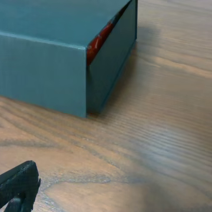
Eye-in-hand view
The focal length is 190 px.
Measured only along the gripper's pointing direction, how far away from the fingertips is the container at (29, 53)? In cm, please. 12.4
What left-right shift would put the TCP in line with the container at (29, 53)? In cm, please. 10.0 to the left
